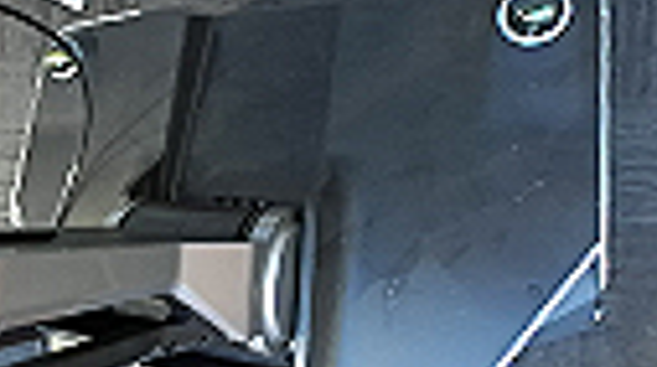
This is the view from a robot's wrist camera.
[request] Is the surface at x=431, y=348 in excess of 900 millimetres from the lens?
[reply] No.
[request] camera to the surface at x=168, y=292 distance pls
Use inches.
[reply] 10.4
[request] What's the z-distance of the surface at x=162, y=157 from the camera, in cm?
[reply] 50.2
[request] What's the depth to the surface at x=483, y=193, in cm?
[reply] 40.5
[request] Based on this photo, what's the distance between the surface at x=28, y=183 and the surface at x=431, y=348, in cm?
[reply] 52.5
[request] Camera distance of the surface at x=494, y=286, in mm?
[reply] 389
